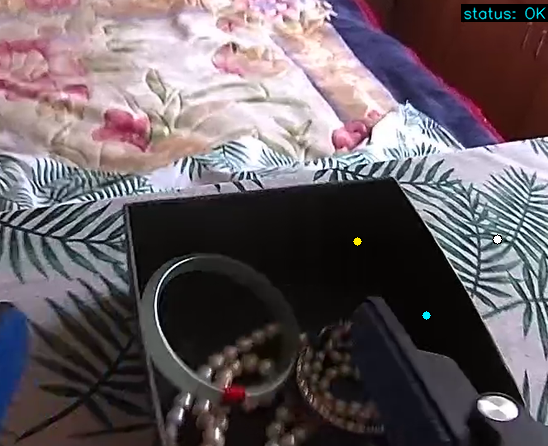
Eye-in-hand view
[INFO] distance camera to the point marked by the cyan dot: 21.9 cm
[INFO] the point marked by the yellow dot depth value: 24.8 cm
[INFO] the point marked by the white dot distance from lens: 30.9 cm
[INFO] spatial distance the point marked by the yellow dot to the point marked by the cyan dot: 5.1 cm
